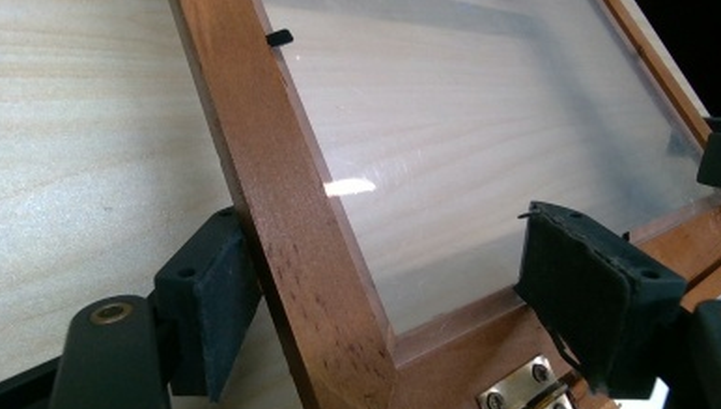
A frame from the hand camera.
**Question:** Looking at this photo, what's the depth of point 499,195?
**Answer:** 190 millimetres

**Question:** Looking at this photo, what's the depth of point 693,327?
**Answer:** 61 millimetres

**Question:** Looking at this photo, what's the depth of point 551,213?
**Answer:** 85 millimetres

**Question:** Looking at this photo, what's the depth of point 329,314?
**Answer:** 69 millimetres

**Question:** Looking at this photo, what's the depth of point 127,14?
**Answer:** 133 millimetres

**Question:** Looking at this photo, what's the depth of point 258,344?
**Answer:** 110 millimetres

**Question:** Range to point 645,27?
**Answer:** 420 millimetres

**Question:** Measure the straight-line distance from point 551,213 to point 499,195.
**Answer:** 107 millimetres

